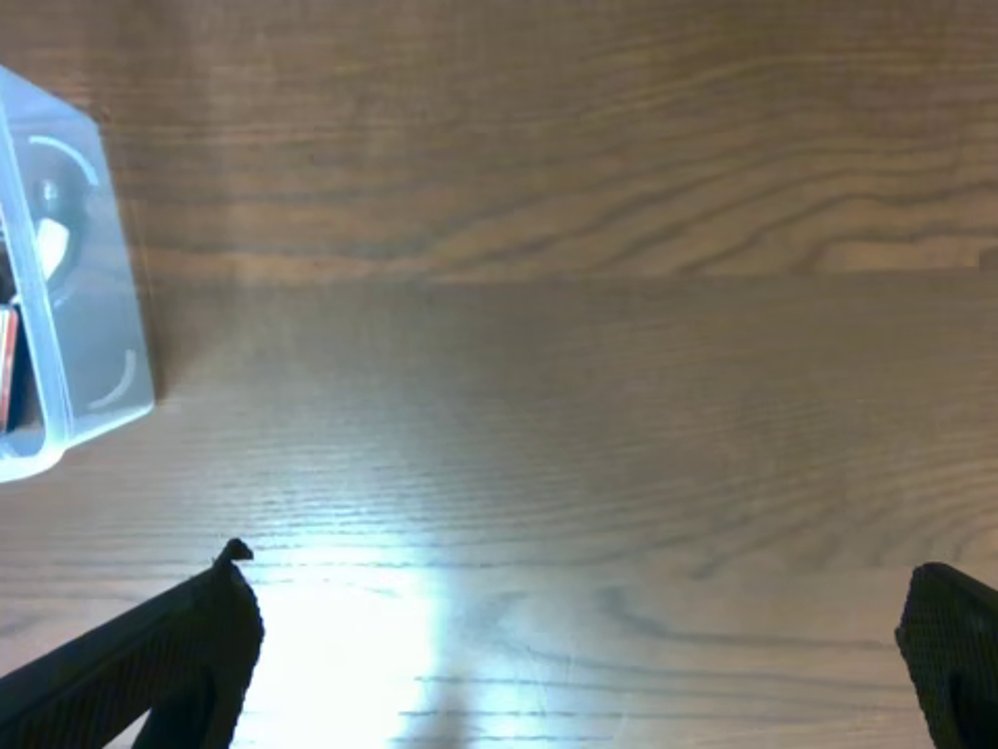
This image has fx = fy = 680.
How far must I translate sideways so my jaws align with the container at (9, 148)? Roughly is fine.
=> Probably 227 mm left.
Up-down offset from the TCP line to the container at (9, 148), per the wrist camera? Roughly is fine.
=> Just 41 mm up.
Distance the end effector must still advance to draw level with the container at (9, 148)? Roughly is fine.
=> It's 206 mm.
